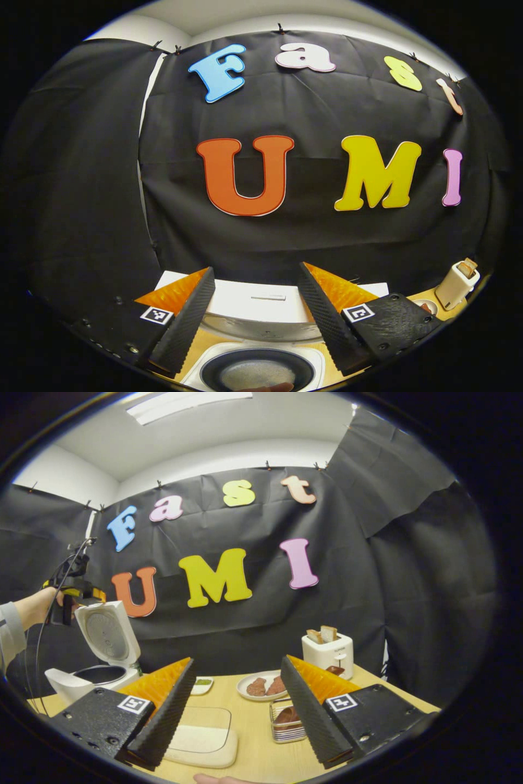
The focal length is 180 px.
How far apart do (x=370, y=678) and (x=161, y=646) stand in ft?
3.288

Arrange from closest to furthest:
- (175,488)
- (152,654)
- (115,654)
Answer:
(115,654) < (152,654) < (175,488)

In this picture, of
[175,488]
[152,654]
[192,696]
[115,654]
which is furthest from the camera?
[175,488]

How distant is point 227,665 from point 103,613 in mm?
689

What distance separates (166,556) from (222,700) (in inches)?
33.86

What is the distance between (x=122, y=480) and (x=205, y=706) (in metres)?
2.593

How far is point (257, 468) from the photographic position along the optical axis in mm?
1000

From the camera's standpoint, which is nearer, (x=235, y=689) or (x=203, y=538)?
(x=235, y=689)

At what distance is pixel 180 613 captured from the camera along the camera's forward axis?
0.861 metres

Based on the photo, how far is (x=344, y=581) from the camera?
0.908m

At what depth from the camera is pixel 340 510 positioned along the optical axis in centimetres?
96.4

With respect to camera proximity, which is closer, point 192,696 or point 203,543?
point 192,696

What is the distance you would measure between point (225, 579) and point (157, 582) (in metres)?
0.379

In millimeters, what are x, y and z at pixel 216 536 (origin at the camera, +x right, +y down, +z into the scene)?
(-241, -329, 909)

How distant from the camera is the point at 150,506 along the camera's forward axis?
2.904 feet

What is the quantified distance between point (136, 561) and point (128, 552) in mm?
99

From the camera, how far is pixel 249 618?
2.913ft

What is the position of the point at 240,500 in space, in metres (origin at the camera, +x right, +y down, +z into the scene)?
(-0.109, -0.621, 0.961)

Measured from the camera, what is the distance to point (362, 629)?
2.815 feet

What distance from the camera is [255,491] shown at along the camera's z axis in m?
0.976

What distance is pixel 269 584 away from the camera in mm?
915

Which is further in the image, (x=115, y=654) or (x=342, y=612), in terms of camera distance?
(x=342, y=612)

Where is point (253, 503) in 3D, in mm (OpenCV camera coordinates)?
(-33, -586, 958)
